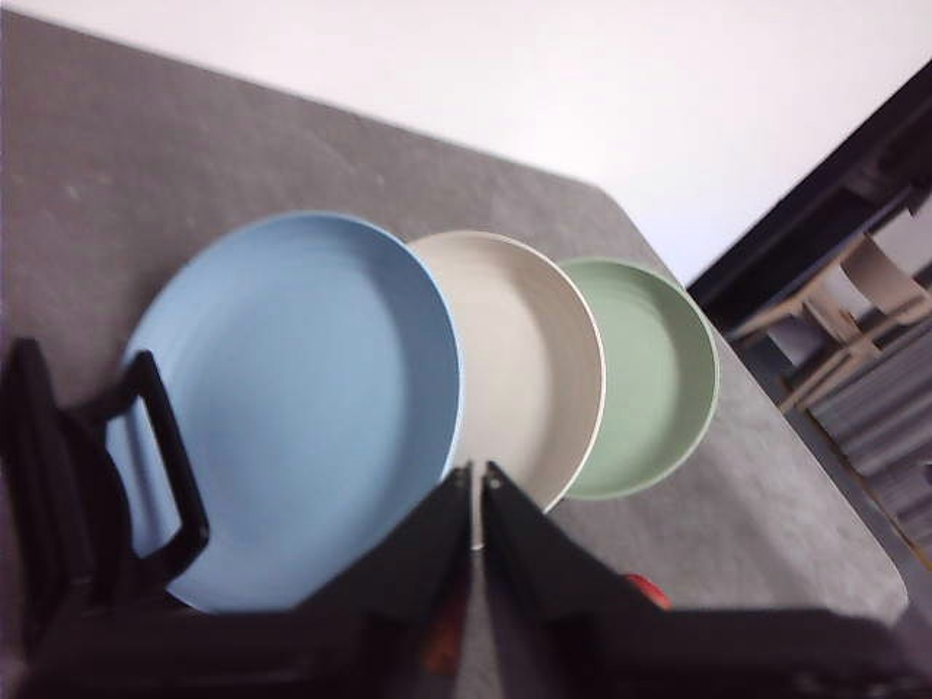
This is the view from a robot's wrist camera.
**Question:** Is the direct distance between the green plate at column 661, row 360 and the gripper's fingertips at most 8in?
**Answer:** nope

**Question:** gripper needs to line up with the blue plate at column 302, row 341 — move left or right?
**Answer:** left

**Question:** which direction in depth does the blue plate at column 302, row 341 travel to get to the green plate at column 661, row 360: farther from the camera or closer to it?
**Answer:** farther

